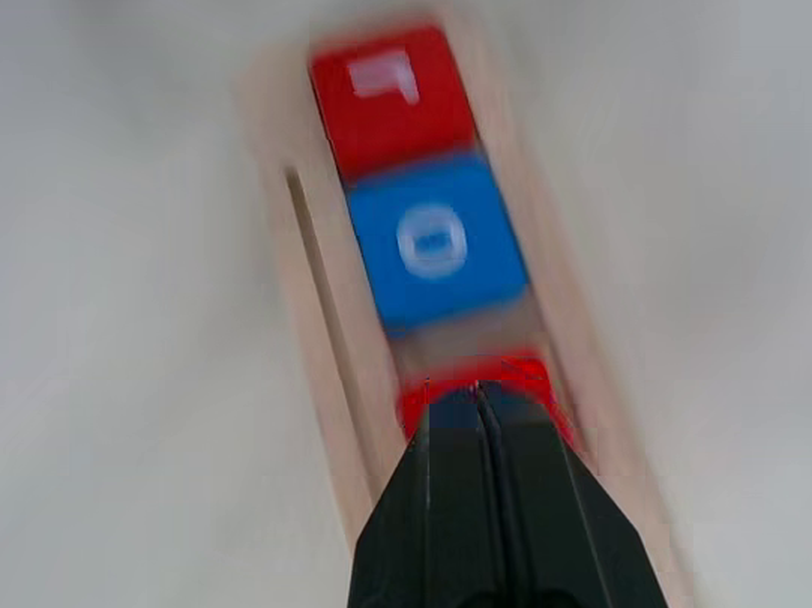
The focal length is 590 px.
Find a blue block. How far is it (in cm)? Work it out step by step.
Location: (431, 224)
Edge pixels: (414, 167), (459, 315)
Apparent span = √((459 − 414)² + (315 − 167)²) = 155 px
Actual span ≈ 3.6 cm
Distance from the camera = focal length × actual span ÷ apparent span = 590 × 3.6 ÷ 155 = 13.7 cm
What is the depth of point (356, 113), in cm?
13.7
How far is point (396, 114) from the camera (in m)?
0.137
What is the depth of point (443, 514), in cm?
6.4
